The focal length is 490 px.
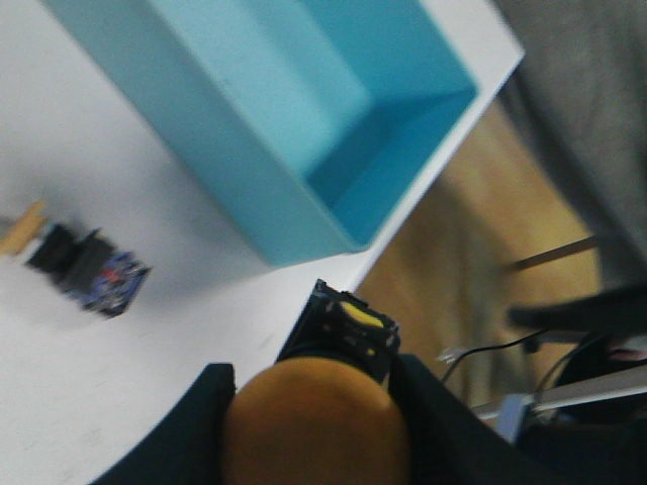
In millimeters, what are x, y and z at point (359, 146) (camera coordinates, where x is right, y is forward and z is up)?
(35, 490, 74)

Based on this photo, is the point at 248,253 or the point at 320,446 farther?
the point at 248,253

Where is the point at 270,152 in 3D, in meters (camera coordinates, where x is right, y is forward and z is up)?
(-0.032, 0.297, 0.041)

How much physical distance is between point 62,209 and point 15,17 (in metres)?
0.134

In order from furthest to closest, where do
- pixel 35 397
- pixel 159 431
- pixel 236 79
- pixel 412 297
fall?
pixel 412 297 → pixel 236 79 → pixel 35 397 → pixel 159 431

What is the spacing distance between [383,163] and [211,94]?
202 millimetres

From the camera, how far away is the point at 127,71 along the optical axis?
33.7cm

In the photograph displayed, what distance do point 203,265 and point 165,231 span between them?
0.036 m

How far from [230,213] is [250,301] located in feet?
0.225

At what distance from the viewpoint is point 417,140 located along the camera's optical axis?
0.444 m

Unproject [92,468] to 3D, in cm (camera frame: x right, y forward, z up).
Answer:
(-13.4, 28.8, -14.3)

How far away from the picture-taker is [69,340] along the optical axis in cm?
29.9

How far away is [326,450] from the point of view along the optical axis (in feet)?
0.281

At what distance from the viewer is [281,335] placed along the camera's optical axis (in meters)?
0.388

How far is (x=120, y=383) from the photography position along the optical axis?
310 mm

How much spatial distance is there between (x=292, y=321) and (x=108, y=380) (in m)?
0.142

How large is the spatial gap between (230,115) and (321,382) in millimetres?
234

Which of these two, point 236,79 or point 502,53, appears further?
point 502,53

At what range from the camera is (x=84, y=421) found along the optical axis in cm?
29.3

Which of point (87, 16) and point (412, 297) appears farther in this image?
point (412, 297)

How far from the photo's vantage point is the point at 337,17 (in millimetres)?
487

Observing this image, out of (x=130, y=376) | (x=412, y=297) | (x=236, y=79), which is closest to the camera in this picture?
(x=130, y=376)

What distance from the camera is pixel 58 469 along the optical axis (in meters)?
0.278
